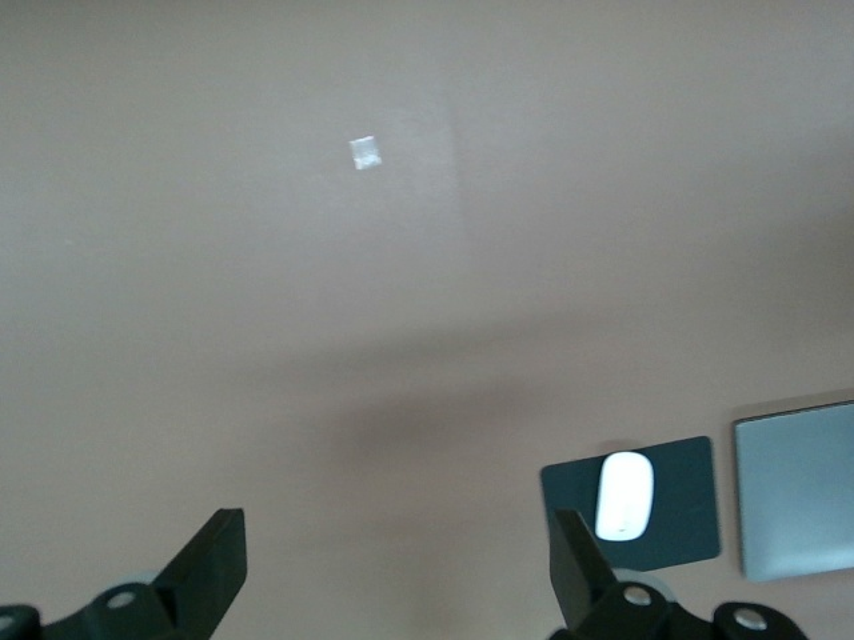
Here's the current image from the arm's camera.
* **the mouse at (623,494) est. width:** 2.5 inches.
* **the laptop at (799,486) depth estimate:** 24.1 inches.
